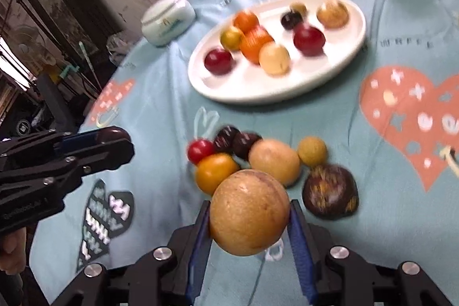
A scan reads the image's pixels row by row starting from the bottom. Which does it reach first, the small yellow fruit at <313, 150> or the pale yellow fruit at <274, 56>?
the small yellow fruit
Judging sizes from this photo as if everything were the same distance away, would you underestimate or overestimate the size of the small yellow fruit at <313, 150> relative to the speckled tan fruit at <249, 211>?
underestimate
